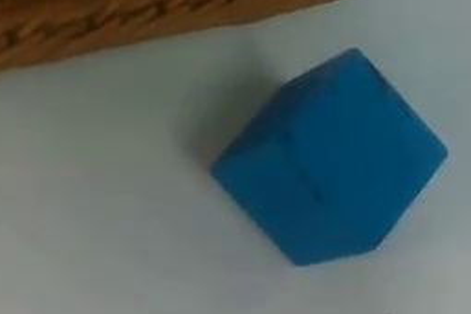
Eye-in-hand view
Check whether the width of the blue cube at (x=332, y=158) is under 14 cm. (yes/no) Yes
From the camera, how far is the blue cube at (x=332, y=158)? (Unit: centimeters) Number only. 35.7
